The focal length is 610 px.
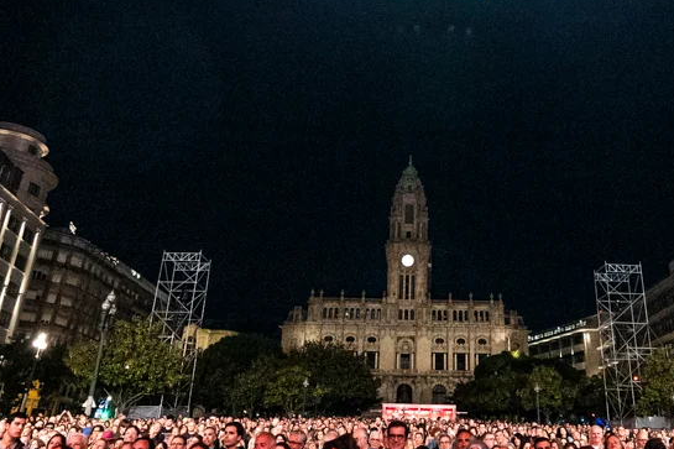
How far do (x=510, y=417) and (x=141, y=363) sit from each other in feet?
141

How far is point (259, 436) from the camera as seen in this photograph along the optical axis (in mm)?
7783

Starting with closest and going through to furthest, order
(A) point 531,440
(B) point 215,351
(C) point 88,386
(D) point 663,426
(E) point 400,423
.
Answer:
1. (E) point 400,423
2. (A) point 531,440
3. (D) point 663,426
4. (C) point 88,386
5. (B) point 215,351

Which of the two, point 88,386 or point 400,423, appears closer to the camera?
point 400,423

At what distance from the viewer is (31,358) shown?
180 ft

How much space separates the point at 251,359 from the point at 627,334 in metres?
48.7

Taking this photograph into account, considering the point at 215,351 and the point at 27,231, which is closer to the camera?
the point at 27,231

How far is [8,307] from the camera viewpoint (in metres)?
61.6

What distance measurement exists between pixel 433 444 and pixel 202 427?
7.52 meters

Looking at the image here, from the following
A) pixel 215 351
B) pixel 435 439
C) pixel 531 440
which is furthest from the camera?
pixel 215 351

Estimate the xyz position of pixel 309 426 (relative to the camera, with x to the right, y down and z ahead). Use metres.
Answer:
(-0.71, 6.29, 20.28)

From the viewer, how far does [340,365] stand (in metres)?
74.4

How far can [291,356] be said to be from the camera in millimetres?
75974

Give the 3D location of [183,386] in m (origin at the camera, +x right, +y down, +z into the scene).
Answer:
(-15.27, 16.33, 66.97)

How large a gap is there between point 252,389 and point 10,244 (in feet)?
89.6

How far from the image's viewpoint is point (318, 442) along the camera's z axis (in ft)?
49.6

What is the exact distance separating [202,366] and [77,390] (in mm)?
14206

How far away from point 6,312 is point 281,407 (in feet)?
95.4

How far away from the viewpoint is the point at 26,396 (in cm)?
5009

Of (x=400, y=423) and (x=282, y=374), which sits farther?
(x=282, y=374)

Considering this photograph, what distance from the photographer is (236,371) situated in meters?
73.3

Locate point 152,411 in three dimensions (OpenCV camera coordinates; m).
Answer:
(-12.65, 12.94, 46.38)

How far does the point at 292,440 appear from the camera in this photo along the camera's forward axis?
12103 millimetres
